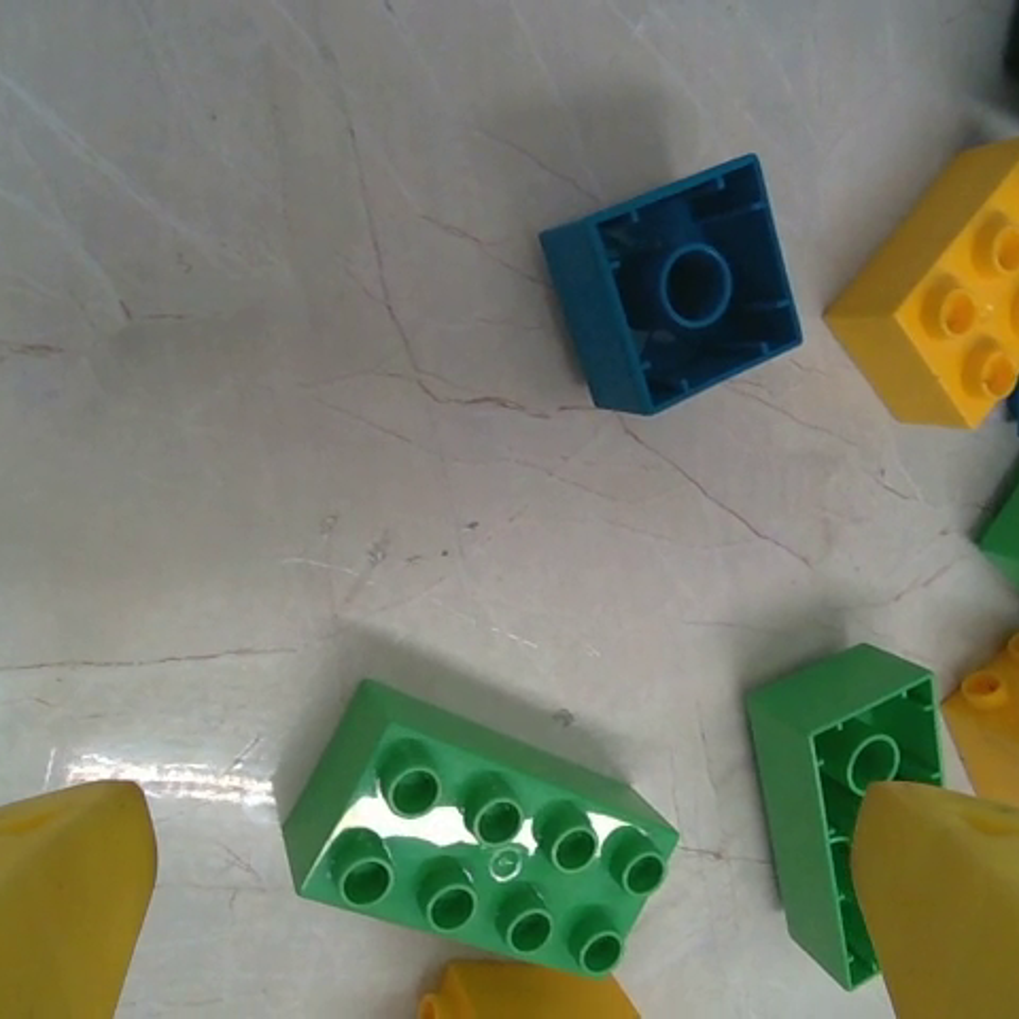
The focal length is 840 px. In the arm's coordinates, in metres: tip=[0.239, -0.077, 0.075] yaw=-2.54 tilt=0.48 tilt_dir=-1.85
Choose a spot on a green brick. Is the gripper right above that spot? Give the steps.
Green brick: at (432, 822)
Where the gripper would land: (383, 676)
Gap right in the picture: about 0.004 m
Gap up in the picture: about -0.021 m
Picture right, in the arm's axes = (cos(yaw), sin(yaw)) = (cos(-2.54), sin(-2.54)) = (-0.824, -0.566)
Picture up, in the arm's axes = (-sin(yaw), cos(yaw)) = (0.566, -0.824)
Move = gap right * picture right + gap up * picture up = 0.004 * (-0.824, -0.566) + (-0.021) * (0.566, -0.824) = (-0.015, 0.015) m
Goal = tip + move = (0.239, -0.077) + (-0.015, 0.015) = (0.224, -0.062) m
Distance to move = sqrt((-0.015)^2 + 0.015^2) = 0.021 m
Lined up (within 0.02 m)? 0.021 >= 0.02, so no
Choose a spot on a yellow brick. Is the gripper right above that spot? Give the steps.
Yellow brick: at (992, 255)
Where the gripper would land: (383, 676)
Gap right in the picture: about 0.109 m
Gap up in the picture: about 0.072 m
Picture right, in the arm's axes = (cos(yaw), sin(yaw)) = (cos(-2.54), sin(-2.54)) = (-0.824, -0.566)
Picture up, in the arm's axes = (-sin(yaw), cos(yaw)) = (0.566, -0.824)
Move = gap right * picture right + gap up * picture up = 0.109 * (-0.824, -0.566) + 0.072 * (0.566, -0.824) = (-0.049, -0.121) m
Goal = tip + move = (0.239, -0.077) + (-0.049, -0.121) = (0.190, -0.198) m
Distance to move = sqrt((-0.049)^2 + (-0.121)^2) = 0.131 m
Lined up (within 0.02 m)? 0.131 >= 0.02, so no
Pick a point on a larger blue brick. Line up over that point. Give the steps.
Larger blue brick: at (671, 277)
Where the gripper would land: (383, 676)
Gap right in the picture: about 0.048 m
Gap up in the picture: about 0.066 m
Picture right, in the arm's axes = (cos(yaw), sin(yaw)) = (cos(-2.54), sin(-2.54)) = (-0.824, -0.566)
Picture up, in the arm's axes = (-sin(yaw), cos(yaw)) = (0.566, -0.824)
Move = gap right * picture right + gap up * picture up = 0.048 * (-0.824, -0.566) + 0.066 * (0.566, -0.824) = (-0.002, -0.082) m
Goal = tip + move = (0.239, -0.077) + (-0.002, -0.082) = (0.237, -0.159) m
Distance to move = sqrt((-0.002)^2 + (-0.082)^2) = 0.082 m
Lined up before moving (within 0.02 m)? 0.082 >= 0.02, so no
